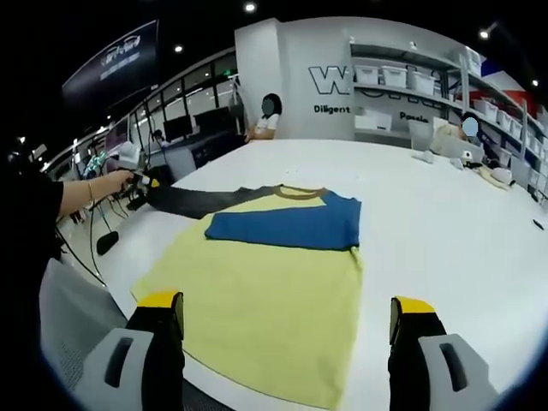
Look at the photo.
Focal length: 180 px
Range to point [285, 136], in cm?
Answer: Somewhere near 266 cm.
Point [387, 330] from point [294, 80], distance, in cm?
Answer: Roughly 291 cm in a straight line.
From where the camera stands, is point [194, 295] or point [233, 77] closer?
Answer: Point [194, 295].
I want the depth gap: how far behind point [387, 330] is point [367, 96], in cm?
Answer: Depth difference is 177 cm.
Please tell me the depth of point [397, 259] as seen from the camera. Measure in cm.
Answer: 25 cm or so.
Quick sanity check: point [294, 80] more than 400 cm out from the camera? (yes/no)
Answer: No
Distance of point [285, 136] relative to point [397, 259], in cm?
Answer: Somewhere around 275 cm.
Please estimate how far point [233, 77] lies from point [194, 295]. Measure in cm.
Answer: Close to 286 cm.
